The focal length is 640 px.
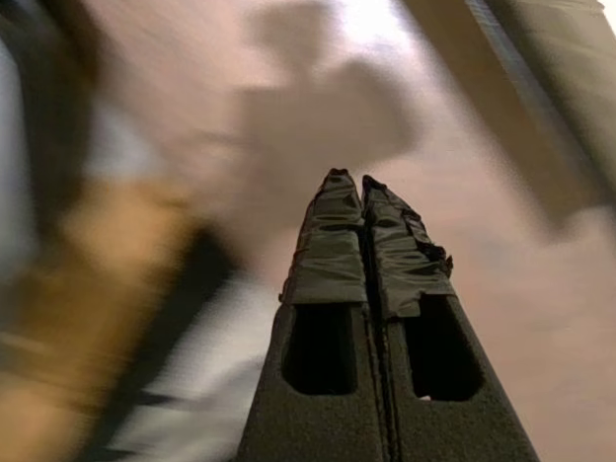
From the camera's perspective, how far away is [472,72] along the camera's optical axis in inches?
23.62

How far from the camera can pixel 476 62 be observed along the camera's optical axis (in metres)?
0.596

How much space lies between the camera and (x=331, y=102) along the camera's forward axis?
62.4 cm

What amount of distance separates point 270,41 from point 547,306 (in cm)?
39.5

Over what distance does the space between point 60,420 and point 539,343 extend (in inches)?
22.82

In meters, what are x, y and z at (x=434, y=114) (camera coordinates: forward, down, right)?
(0.616, -0.113, 0.123)

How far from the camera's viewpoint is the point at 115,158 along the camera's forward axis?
66.3 centimetres

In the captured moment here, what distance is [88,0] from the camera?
0.618 m

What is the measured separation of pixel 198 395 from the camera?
0.751 metres

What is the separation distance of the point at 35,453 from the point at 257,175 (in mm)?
480

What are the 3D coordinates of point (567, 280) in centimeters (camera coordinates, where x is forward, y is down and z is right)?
(65.8, 5.2, 26.9)

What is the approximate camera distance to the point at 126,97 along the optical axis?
64.2 centimetres

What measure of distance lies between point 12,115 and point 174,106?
0.759 ft

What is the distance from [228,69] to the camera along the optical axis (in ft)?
2.055

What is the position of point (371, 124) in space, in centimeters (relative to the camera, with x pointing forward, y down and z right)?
(62.6, -10.5, 6.2)

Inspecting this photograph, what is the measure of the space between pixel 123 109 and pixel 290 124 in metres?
0.173

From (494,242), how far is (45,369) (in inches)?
21.42

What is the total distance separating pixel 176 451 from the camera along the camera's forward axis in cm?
78.3
